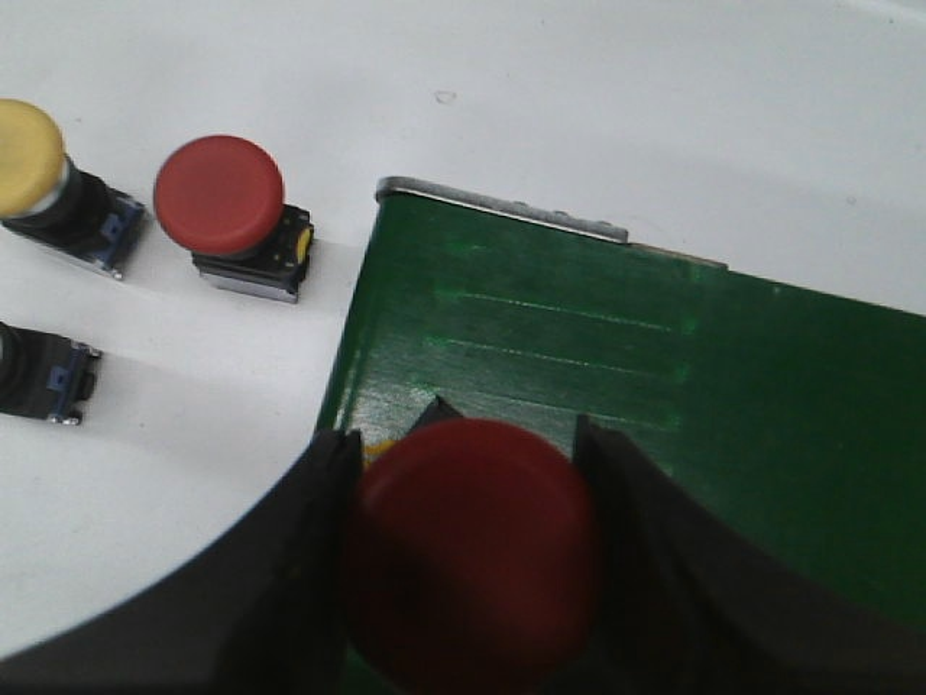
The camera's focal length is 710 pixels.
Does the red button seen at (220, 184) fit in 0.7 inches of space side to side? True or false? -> False.
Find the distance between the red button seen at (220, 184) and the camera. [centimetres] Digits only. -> 21.4
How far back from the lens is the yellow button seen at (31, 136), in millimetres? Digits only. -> 213
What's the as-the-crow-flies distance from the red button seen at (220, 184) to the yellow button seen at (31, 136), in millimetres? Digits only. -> 58
